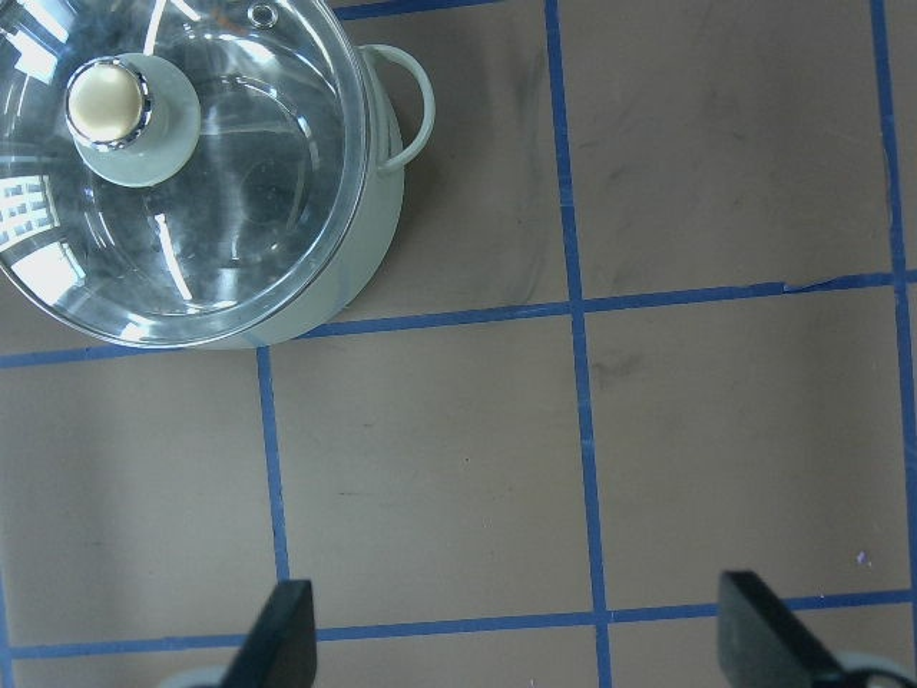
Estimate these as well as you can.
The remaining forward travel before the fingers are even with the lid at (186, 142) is 197 millimeters.
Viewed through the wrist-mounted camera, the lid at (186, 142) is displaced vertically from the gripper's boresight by 145 millimeters up.
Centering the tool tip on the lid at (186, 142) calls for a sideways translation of 155 millimeters left.
